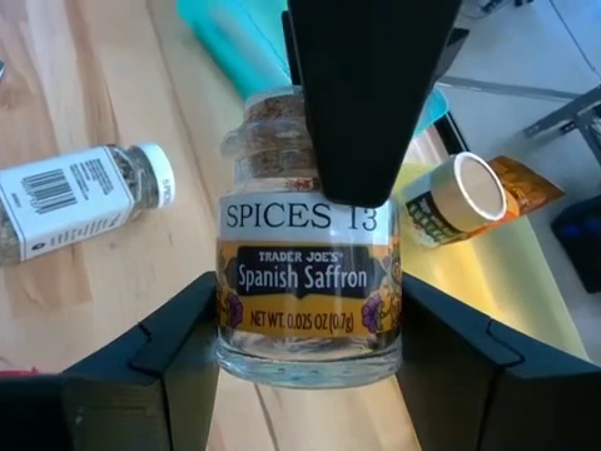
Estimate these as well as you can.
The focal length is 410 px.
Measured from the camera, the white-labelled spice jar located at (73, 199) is 0.231 m away.
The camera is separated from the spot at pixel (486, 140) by 2.157 m.
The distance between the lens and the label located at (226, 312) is 0.083 m.
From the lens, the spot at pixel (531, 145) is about 2.405 m away.
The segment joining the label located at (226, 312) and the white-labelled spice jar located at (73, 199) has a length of 0.193 m.
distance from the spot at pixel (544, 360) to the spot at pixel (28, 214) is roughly 0.240 m
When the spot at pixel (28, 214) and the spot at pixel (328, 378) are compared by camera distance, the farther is the spot at pixel (28, 214).
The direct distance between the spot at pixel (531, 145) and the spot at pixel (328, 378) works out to 2.712 m.
